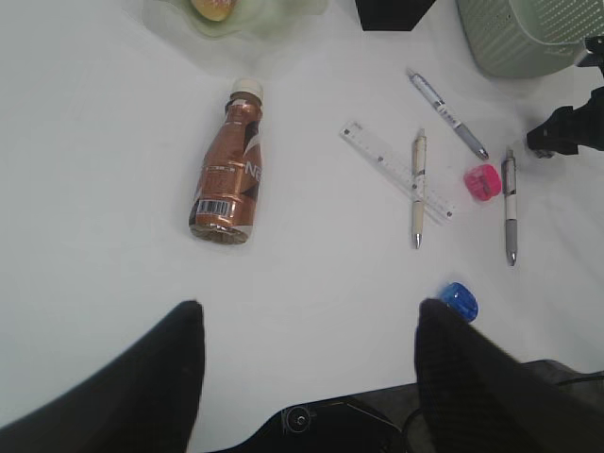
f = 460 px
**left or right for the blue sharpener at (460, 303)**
Right, as far as I can tell.

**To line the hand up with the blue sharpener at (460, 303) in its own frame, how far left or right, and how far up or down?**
Move the gripper 161 mm to the right and 194 mm down.

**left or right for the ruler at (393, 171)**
Right, as far as I can tell.

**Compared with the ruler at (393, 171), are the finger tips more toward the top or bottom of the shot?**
The finger tips are closer to the bottom edge than the ruler at (393, 171).

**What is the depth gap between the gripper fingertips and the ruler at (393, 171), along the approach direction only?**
410 mm from the fingertips.

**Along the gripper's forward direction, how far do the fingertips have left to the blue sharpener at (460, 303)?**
Roughly 324 mm ahead of the tips.

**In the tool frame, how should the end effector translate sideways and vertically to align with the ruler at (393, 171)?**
In the end effector's frame, pointing the fingers straight at the ruler at (393, 171) calls for a shift of 98 mm to the right and 75 mm down.

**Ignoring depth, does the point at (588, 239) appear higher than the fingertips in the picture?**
Yes.

